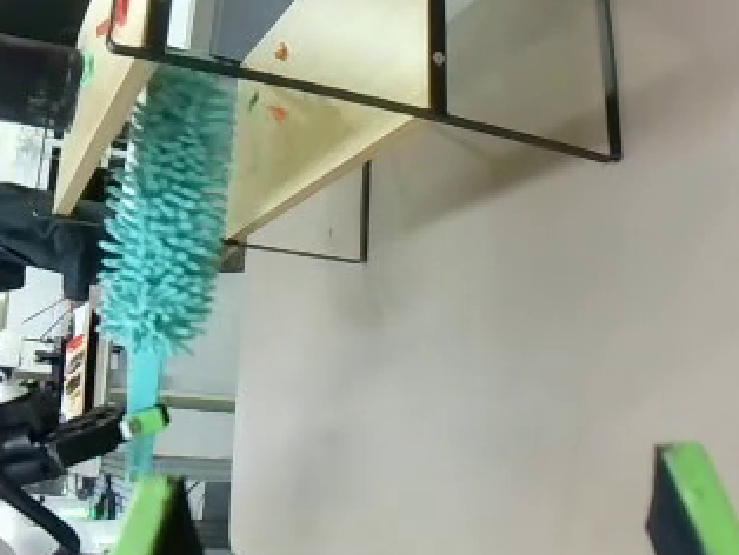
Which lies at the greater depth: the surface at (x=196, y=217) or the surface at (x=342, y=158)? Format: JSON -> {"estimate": "surface at (x=196, y=217)"}
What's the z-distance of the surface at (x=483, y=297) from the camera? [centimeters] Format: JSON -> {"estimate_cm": 70.5}
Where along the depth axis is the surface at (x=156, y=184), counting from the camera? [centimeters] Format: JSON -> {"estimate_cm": 76.4}
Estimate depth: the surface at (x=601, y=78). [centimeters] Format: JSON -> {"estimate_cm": 59.9}
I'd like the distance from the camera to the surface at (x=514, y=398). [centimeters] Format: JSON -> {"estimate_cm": 64.9}
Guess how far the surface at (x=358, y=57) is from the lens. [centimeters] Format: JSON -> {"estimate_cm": 59.9}
